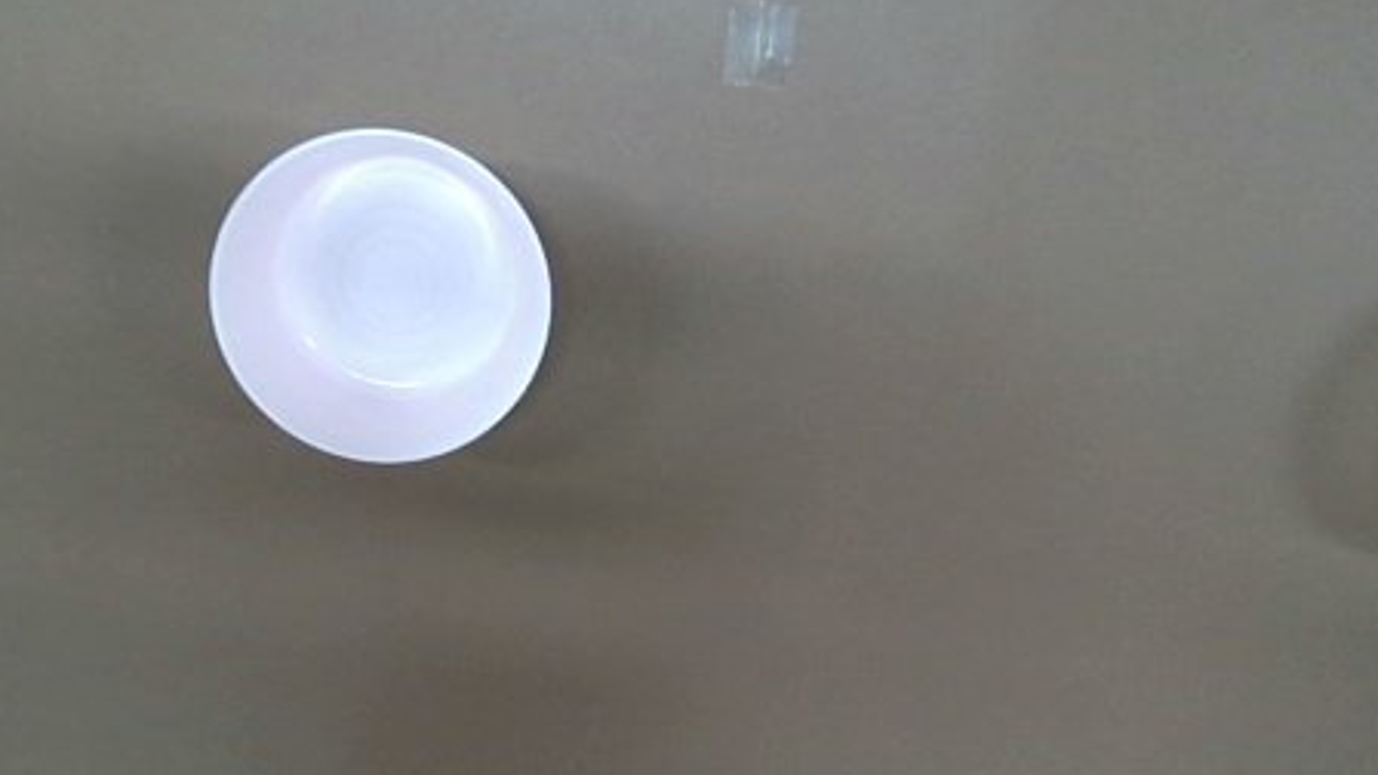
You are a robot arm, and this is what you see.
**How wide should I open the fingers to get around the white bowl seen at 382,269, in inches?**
5.0 in

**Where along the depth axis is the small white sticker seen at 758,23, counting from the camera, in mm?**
434 mm

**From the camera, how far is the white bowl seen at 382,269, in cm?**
46.2 cm

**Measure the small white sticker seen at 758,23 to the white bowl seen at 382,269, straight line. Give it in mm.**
167 mm

